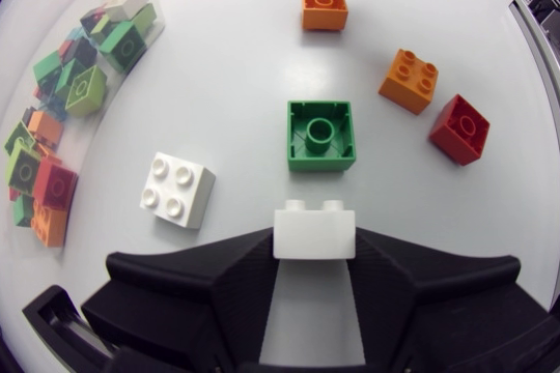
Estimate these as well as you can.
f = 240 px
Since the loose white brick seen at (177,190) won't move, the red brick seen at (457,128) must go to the left in the image to meet it.
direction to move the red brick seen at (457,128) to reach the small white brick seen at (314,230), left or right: left
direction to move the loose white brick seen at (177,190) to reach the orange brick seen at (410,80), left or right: right
